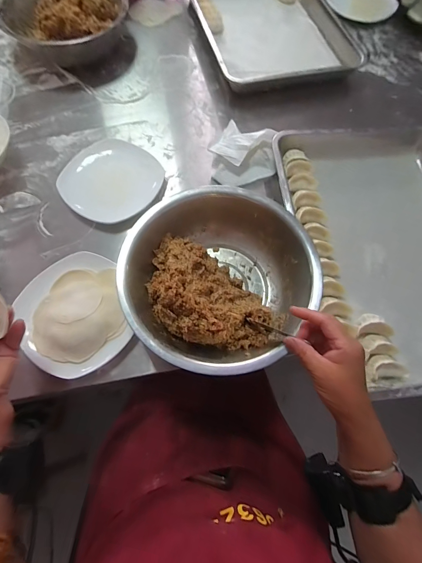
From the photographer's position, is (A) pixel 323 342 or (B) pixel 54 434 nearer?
(A) pixel 323 342

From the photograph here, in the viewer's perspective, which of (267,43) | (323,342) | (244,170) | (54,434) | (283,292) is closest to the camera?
(323,342)

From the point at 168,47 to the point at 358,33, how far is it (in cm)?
48.6

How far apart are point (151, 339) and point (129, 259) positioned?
12.4 centimetres

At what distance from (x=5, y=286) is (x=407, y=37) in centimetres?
111.4

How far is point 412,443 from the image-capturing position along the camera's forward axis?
1.024 meters

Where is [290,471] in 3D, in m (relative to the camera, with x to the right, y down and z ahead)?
(0.115, 0.275, 0.425)

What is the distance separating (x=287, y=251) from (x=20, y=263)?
1.471 ft

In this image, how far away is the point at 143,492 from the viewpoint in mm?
352

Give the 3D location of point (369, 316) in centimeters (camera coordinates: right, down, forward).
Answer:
(24.7, 5.4, 45.8)

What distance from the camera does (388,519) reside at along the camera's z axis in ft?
0.956

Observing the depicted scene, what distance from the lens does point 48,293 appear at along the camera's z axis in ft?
1.519

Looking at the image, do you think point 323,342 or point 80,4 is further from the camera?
point 80,4

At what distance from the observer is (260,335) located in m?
0.430

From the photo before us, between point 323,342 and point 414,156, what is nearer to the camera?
point 323,342

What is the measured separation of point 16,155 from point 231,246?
0.466m

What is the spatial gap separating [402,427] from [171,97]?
128.8cm

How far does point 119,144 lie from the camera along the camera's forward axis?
1.852ft

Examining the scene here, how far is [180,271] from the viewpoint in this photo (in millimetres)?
422

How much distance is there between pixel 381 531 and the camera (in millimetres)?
292

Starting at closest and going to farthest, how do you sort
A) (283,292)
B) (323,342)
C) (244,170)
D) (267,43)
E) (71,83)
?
(323,342) → (283,292) → (244,170) → (71,83) → (267,43)

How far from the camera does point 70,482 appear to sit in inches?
25.75

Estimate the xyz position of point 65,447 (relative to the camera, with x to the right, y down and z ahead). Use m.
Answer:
(-0.446, 0.508, 0.902)
